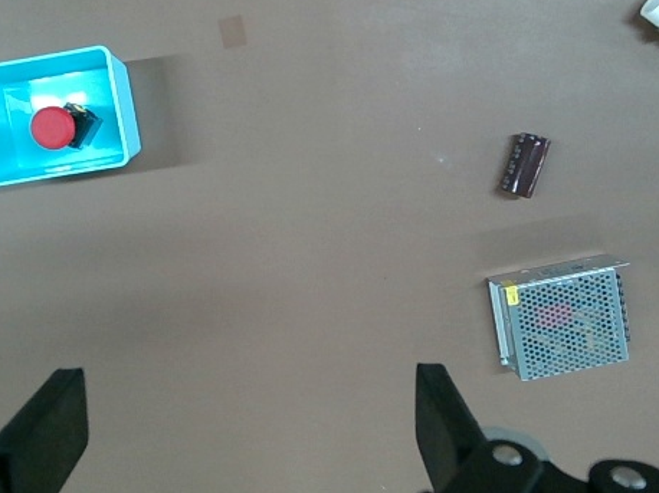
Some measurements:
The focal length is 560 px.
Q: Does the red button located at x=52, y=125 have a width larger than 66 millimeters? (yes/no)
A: No
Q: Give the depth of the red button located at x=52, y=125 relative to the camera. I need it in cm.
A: 48.7 centimeters
